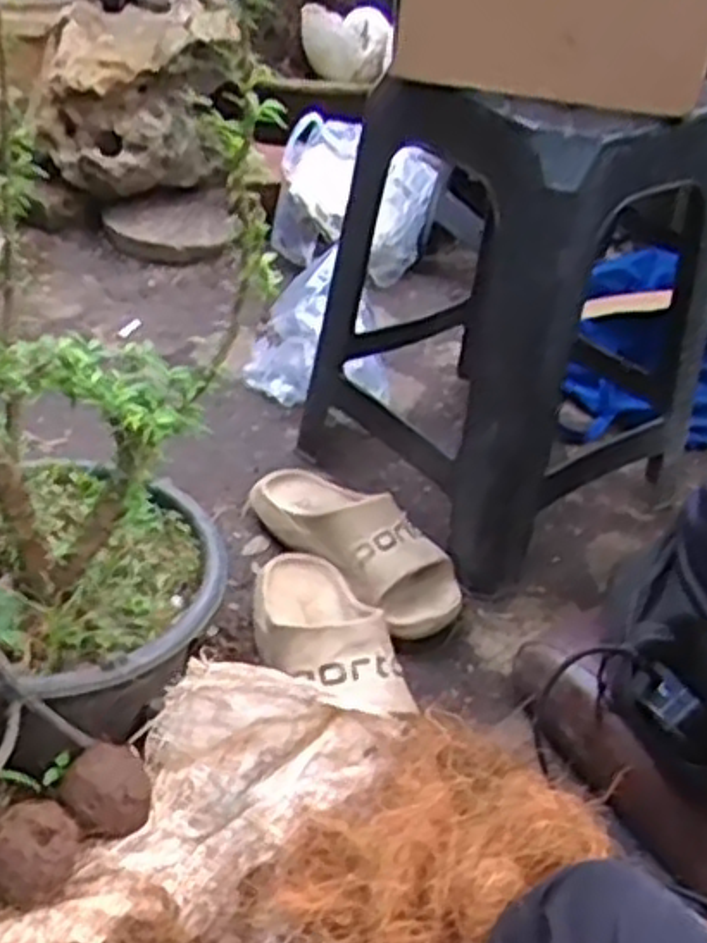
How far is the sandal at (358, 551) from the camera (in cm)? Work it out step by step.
Opposite edges: (273, 471), (454, 622)
Real size: about 23.9 cm
Apparent size = sqrt((454 - 273)^2 + (622 - 471)^2) = 236 px
Focal length: about 1010 px
Depth = focal length * real size / apparent size = 1010 * 23.9 / 236 = 102.3 cm
